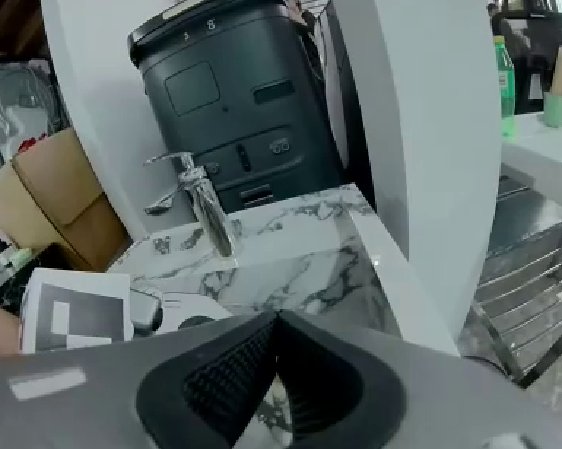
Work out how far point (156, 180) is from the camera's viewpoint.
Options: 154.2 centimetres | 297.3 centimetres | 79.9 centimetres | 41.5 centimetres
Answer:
79.9 centimetres
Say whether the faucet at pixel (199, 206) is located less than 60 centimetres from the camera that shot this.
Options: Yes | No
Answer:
Yes
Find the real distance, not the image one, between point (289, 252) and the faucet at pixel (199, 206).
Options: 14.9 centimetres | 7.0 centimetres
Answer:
14.9 centimetres
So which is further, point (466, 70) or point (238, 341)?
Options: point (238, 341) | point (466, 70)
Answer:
point (466, 70)
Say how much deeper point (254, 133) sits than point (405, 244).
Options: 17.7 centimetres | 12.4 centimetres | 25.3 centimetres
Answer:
17.7 centimetres
